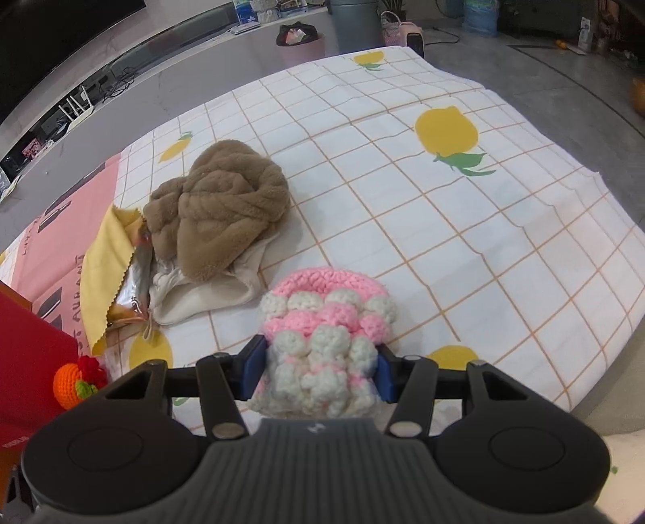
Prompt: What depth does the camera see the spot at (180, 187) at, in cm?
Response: Around 22 centimeters

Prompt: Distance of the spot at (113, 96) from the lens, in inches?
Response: Around 44 inches

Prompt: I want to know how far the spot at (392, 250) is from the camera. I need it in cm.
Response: Around 21 centimeters

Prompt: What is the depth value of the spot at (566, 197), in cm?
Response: Around 20 centimeters

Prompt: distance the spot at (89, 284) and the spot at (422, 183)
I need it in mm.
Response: Around 296 millimeters

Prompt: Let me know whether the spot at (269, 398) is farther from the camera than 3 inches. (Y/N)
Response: Y

